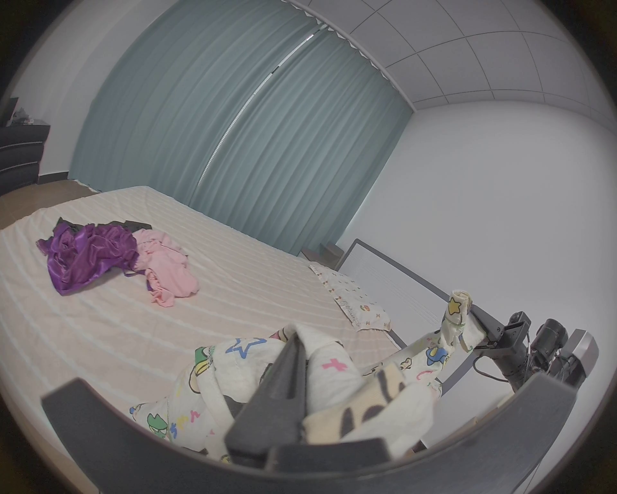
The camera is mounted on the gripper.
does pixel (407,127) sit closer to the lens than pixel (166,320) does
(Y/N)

N.

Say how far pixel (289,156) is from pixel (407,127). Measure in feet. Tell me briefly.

roughly 5.6 feet

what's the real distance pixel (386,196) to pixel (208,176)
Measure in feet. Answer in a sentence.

It comes to 5.8 feet.

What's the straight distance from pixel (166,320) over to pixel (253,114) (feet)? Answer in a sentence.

They're about 5.4 feet apart.

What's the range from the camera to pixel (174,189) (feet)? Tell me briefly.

About 4.0 feet.

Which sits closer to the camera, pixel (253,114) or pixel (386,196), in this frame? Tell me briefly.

Pixel (253,114), by the look of it.

